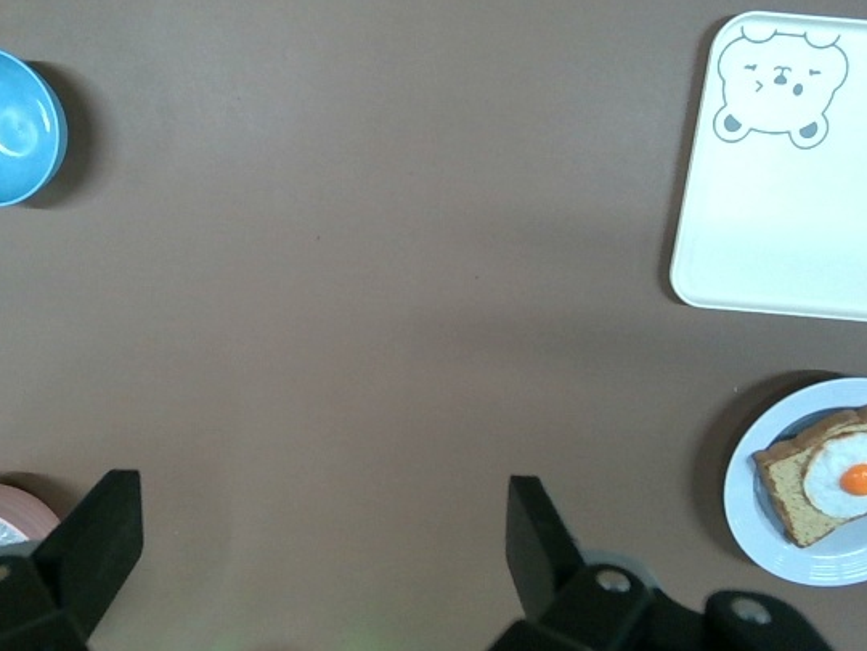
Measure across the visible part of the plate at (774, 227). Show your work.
Physical span ≈ 27.0 cm
Edge pixels: (770, 313), (794, 15)
Apparent span = sqrt((794 - 770)^2 + (313 - 15)^2) = 299 px
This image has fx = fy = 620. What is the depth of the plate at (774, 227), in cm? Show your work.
Depth = focal length * physical span / apparent span = 620 * 27.0 / 299 = 56.0 cm
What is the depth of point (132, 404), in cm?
63.1
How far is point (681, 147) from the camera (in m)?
0.570
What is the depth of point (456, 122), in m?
0.572
